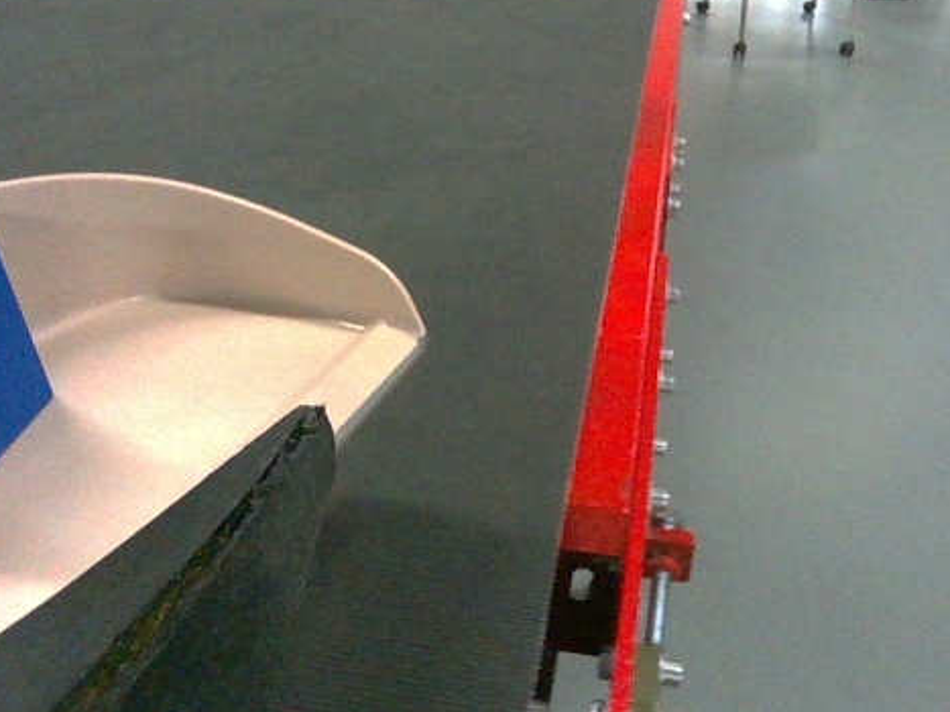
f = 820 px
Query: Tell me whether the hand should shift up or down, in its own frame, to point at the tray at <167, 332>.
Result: Down
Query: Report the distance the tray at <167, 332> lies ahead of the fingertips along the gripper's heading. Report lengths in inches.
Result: 7.7 inches
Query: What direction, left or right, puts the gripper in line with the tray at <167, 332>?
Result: Left
